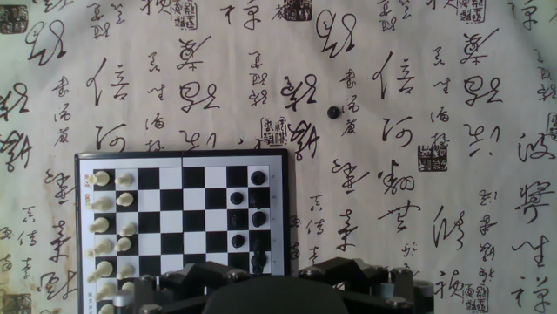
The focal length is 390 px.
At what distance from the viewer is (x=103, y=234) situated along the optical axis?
40.7 centimetres

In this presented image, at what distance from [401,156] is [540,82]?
0.169m

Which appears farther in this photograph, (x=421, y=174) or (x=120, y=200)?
(x=421, y=174)

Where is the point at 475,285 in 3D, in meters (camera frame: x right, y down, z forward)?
(0.209, 0.142, 0.425)

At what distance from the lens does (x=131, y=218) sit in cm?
40.7

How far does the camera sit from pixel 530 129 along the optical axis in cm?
42.6

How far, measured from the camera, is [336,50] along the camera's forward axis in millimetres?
425

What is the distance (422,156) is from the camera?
425 mm

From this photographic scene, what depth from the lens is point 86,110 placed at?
420mm

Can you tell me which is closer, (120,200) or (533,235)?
(120,200)

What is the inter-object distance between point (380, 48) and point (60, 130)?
35.3 centimetres

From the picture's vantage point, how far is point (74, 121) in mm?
420

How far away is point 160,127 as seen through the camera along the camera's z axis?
1.383ft

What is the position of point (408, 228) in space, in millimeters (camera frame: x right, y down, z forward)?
(137, 81, 425)

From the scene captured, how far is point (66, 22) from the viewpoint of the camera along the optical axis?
0.418 m

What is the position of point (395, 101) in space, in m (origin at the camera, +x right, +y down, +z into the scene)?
(0.124, -0.056, 0.425)

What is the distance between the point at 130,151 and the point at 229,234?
13.8 centimetres

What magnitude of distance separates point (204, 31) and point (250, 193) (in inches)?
7.06

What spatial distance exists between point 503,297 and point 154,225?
1.247 ft

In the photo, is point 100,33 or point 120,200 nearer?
point 120,200

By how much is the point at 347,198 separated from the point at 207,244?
6.14 inches
